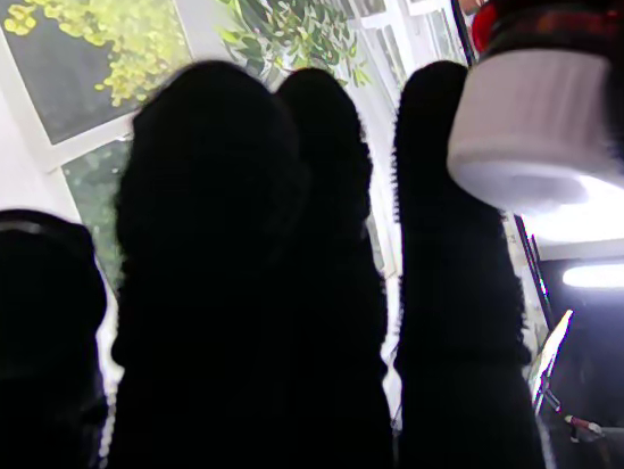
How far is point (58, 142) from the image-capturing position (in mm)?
504

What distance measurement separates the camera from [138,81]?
0.571m

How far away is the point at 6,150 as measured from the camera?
46.7 cm

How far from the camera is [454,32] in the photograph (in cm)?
125.9

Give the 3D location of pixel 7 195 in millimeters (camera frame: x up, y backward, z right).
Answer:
(31, -469, -237)

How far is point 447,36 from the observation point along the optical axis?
124.5 centimetres

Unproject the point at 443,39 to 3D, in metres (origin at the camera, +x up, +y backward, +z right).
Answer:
(0.396, -1.238, 0.266)

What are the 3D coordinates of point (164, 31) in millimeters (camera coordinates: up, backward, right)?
(203, -596, -148)

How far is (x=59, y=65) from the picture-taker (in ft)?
1.636

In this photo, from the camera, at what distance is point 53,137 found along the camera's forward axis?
0.500 meters

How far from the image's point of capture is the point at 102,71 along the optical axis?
53.6 cm

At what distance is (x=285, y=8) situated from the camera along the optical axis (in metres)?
0.786
